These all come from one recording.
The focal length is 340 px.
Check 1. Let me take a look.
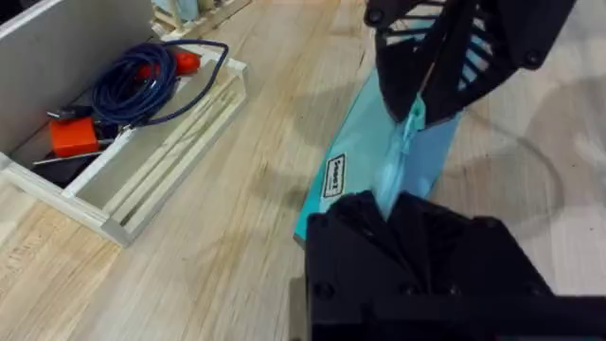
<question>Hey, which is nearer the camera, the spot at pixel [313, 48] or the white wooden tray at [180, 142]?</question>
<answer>That would be the white wooden tray at [180, 142].</answer>
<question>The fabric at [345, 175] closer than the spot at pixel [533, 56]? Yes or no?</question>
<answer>no</answer>
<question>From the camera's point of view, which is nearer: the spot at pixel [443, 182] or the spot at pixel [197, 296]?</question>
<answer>It looks like the spot at pixel [197, 296] is nearer.</answer>
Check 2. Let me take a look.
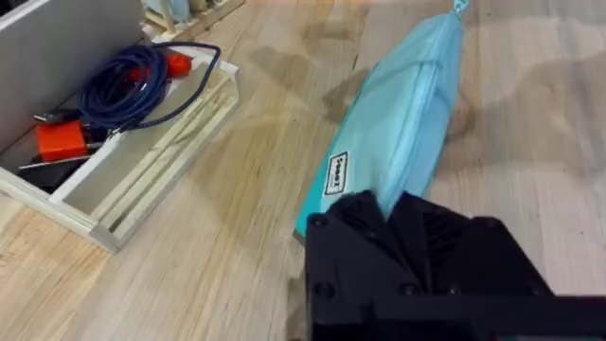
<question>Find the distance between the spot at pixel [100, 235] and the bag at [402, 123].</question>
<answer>Roughly 21.2 cm.</answer>
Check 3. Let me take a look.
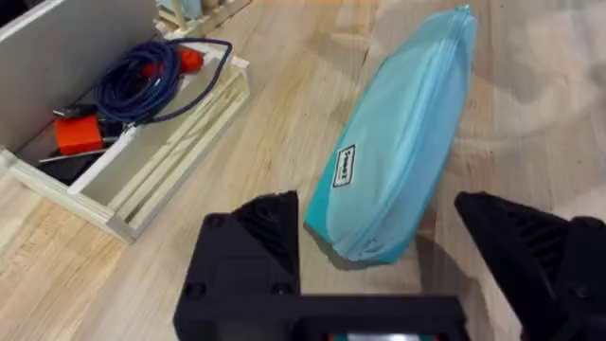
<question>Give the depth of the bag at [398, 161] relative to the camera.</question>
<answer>That's 19.9 cm.</answer>
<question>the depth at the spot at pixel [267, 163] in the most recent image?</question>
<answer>30.6 cm or so.</answer>
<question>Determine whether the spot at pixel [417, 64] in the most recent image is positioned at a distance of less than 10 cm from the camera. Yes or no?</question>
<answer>no</answer>
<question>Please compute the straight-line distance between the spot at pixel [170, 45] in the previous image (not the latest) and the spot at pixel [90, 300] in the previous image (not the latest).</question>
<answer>I'd say 22.6 cm.</answer>
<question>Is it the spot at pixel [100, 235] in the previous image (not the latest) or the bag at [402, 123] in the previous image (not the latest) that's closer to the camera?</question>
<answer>The bag at [402, 123] in the previous image (not the latest).</answer>
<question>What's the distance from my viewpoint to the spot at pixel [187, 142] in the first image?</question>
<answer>About 30.7 cm.</answer>
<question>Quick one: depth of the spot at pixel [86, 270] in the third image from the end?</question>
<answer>Close to 25.4 cm.</answer>
